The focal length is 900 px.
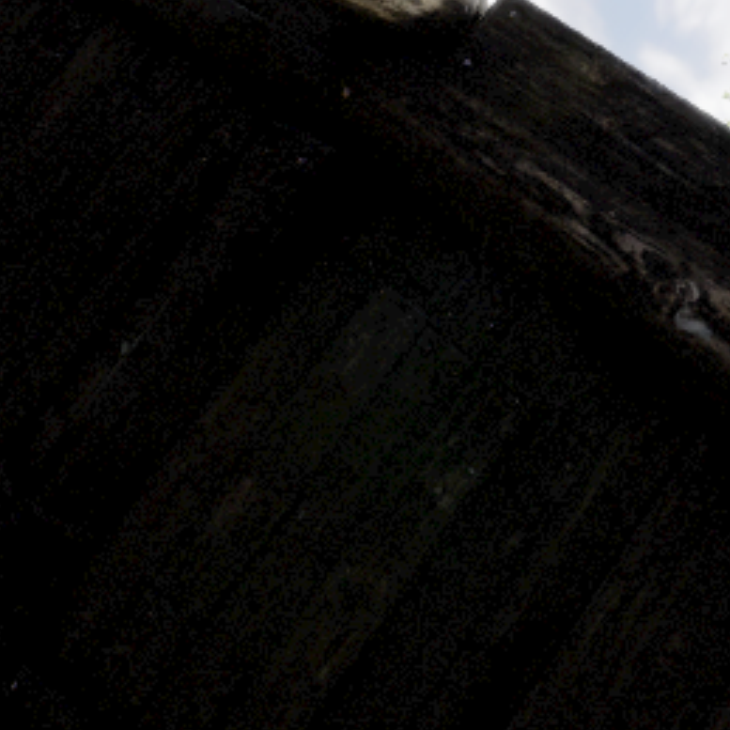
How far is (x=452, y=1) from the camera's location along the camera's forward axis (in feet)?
10.2

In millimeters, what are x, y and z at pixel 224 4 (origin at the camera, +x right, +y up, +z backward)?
(-536, 1363, -3347)

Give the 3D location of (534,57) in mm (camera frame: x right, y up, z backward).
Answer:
(608, 1102, -3086)

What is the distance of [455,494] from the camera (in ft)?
10.0

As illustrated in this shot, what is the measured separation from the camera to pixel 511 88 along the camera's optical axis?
122 inches

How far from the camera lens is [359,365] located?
10.6 ft

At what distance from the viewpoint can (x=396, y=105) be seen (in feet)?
10.2

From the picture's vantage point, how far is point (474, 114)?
10.1ft

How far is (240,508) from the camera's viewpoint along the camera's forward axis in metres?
3.32

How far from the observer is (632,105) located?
300 cm

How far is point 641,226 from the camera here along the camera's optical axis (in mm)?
2921
